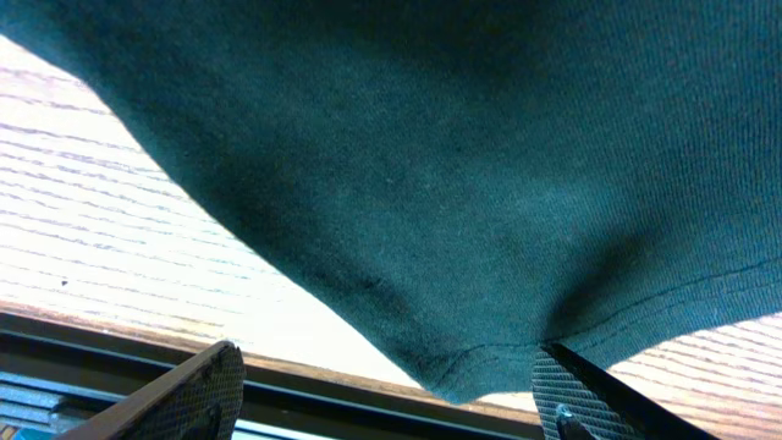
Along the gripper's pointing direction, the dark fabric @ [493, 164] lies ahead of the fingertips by 5mm.
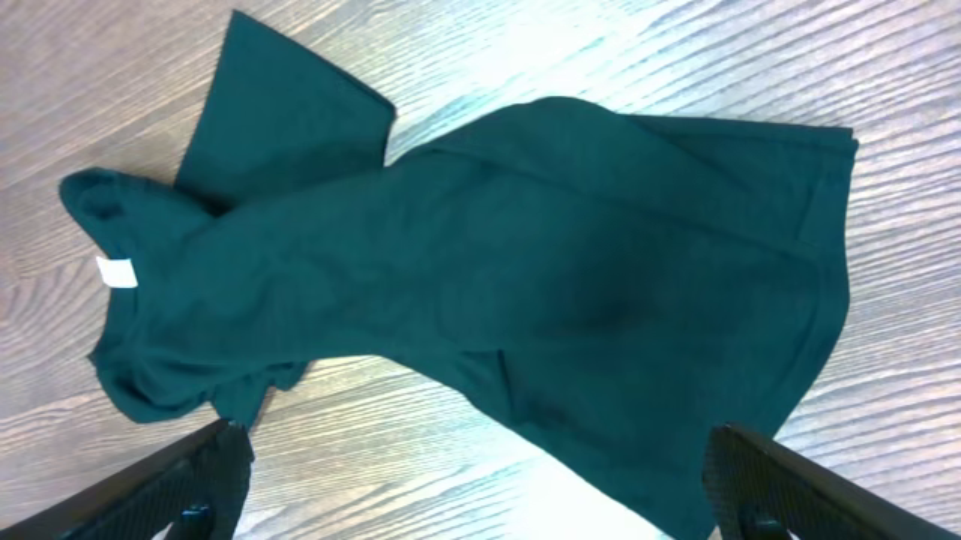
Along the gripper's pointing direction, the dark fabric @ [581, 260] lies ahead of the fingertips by 260mm.
